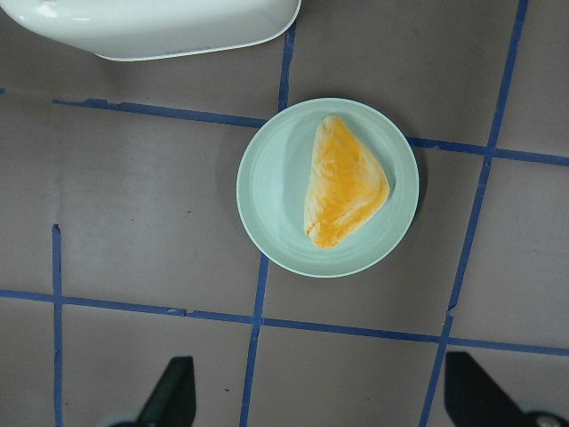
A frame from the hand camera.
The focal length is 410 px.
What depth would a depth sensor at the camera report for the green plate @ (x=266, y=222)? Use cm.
approx. 47 cm

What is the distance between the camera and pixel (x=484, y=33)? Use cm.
approx. 43 cm

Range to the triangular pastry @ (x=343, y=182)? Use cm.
approx. 42 cm

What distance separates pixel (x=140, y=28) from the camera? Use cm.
approx. 30 cm

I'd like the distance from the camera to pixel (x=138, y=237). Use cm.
approx. 49 cm

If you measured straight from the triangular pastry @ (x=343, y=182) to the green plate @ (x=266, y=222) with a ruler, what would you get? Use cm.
approx. 10 cm

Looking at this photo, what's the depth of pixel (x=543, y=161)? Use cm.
approx. 47 cm

